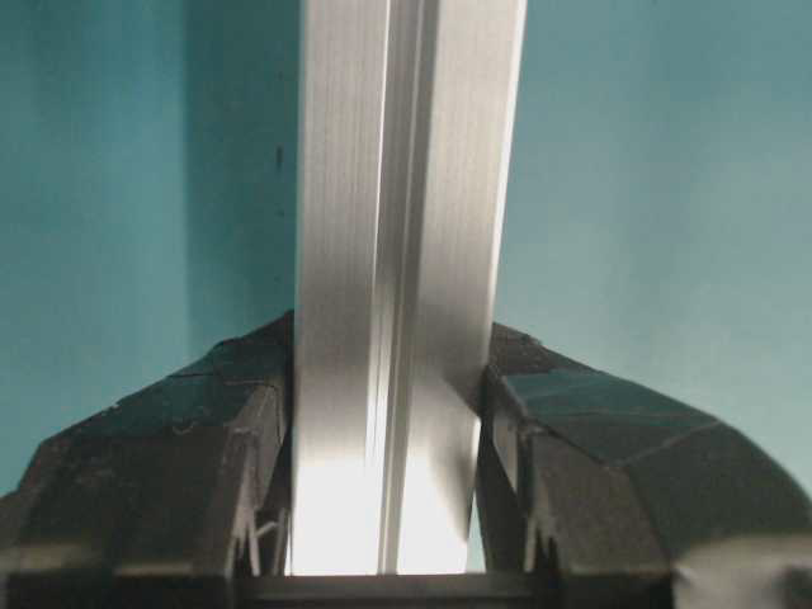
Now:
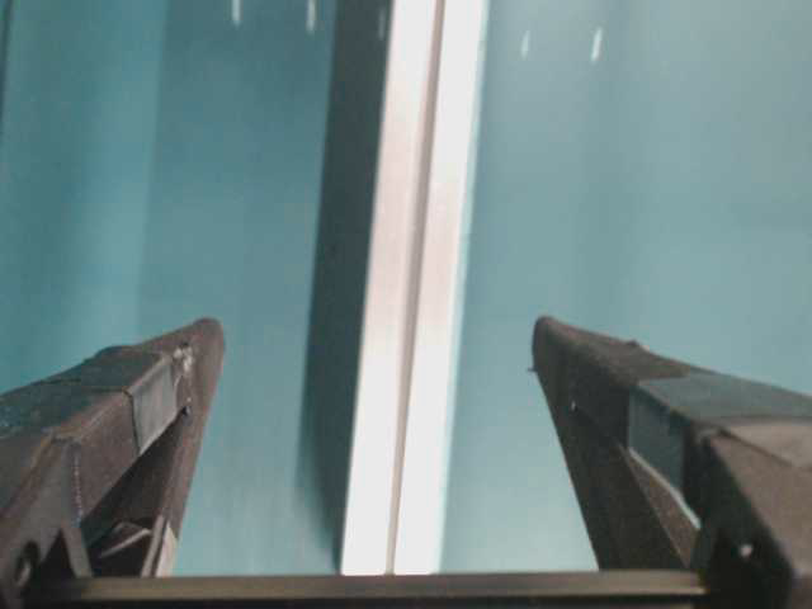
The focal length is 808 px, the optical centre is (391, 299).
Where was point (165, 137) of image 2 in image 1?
out of view
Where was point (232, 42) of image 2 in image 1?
out of view
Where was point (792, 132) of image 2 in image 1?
out of view
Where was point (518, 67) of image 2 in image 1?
out of view
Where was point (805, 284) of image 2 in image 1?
out of view
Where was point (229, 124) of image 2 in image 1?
out of view
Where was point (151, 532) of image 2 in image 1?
on the gripper
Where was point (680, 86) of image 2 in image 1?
out of view
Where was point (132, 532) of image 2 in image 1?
on the gripper
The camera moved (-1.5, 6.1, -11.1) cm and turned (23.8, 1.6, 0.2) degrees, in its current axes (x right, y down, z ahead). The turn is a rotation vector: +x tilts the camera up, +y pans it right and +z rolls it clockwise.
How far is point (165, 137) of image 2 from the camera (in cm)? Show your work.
Same point in image 1: out of view, so can't triangulate
Estimated depth ≈ 32.8 cm
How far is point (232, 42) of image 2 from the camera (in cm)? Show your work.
Same point in image 1: out of view, so can't triangulate
Estimated depth ≈ 33.8 cm
